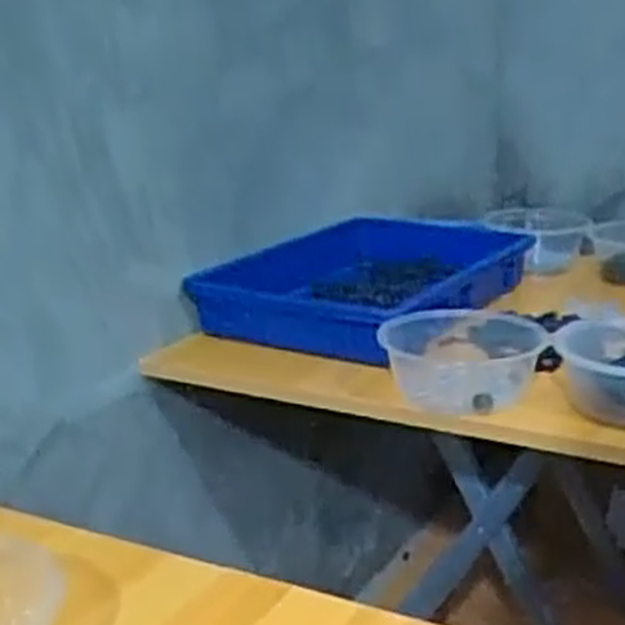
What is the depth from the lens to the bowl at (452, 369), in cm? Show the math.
Opposite edges: (378, 343), (549, 343)
Real span parallel to the image plane ≈ 15.1 cm
Span in pixels = 549 − 378 = 171 px
Focal length ≈ 1000 px
Distance = focal length × real span ÷ span in pixels = 1000 × 15.1 ÷ 171 = 88.3 cm
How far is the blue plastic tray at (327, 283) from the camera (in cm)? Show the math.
Opposite edges: (188, 276), (505, 294)
Real span parallel to the image plane ≈ 33.0 cm
Span in pixels = √((505 − 188)² + (294 − 276)²) = 318 px
Distance = focal length × real span ÷ span in pixels = 1000 × 33.0 ÷ 318 = 103.8 cm
